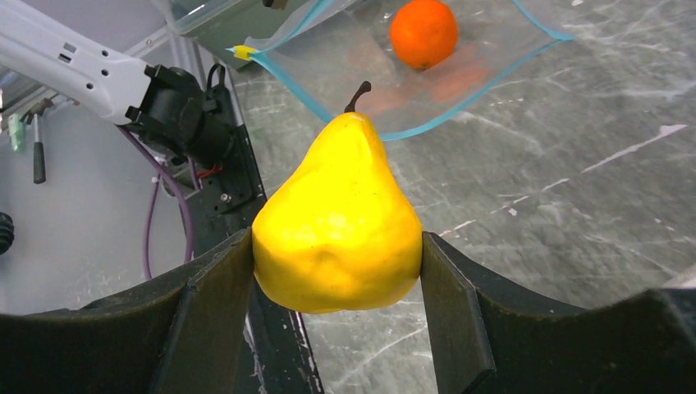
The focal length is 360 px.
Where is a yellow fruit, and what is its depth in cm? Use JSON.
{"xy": [336, 229], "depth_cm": 12.6}
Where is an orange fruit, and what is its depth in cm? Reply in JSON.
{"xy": [423, 29], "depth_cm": 37.8}
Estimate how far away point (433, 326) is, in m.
0.119
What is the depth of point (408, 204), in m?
0.144
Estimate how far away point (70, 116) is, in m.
0.635
